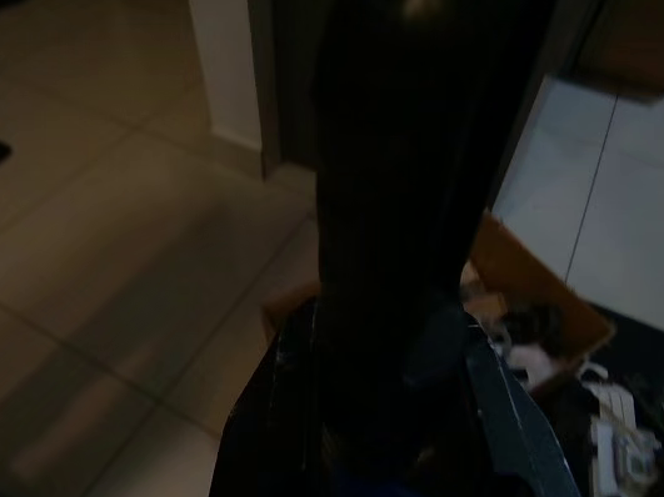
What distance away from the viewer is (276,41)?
856mm

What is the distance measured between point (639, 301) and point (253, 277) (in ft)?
2.162

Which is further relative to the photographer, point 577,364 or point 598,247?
point 598,247

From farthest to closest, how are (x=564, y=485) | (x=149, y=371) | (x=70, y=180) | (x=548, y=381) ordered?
(x=70, y=180) → (x=149, y=371) → (x=548, y=381) → (x=564, y=485)

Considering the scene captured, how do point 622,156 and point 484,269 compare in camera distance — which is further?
point 622,156

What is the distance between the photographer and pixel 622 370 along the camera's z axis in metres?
0.729

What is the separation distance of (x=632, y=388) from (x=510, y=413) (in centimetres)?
77.0

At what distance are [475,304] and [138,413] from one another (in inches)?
20.34

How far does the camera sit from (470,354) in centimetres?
7.4

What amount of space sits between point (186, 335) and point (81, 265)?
240mm

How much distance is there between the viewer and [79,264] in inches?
34.21

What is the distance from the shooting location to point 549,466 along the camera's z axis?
6.2 centimetres

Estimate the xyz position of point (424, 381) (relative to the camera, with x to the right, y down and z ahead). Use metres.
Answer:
(0.013, 0.019, 0.069)

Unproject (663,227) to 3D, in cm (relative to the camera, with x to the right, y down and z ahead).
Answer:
(64.0, -3.9, 93.9)

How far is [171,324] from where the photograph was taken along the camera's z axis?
2.665 ft

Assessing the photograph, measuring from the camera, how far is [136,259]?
2.876 ft

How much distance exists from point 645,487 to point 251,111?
0.821 metres

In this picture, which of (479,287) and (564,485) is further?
(479,287)

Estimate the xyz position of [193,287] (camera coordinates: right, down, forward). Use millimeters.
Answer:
(-234, 68, 848)

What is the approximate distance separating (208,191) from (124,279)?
0.232 meters

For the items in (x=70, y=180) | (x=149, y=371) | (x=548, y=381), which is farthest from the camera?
(x=70, y=180)

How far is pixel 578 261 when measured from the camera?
883mm

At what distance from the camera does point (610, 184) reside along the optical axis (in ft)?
3.328
